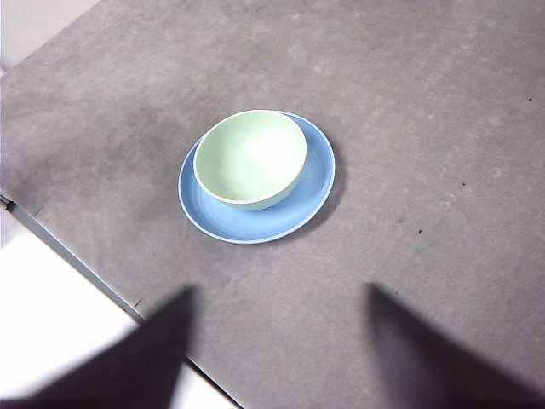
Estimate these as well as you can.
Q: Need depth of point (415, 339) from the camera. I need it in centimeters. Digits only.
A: 8.5
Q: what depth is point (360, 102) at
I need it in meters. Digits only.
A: 0.538
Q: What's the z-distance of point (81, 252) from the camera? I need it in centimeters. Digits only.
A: 49.0
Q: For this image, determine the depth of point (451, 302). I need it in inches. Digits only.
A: 15.2
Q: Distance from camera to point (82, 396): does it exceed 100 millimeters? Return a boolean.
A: False
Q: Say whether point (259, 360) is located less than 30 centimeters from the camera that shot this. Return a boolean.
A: False
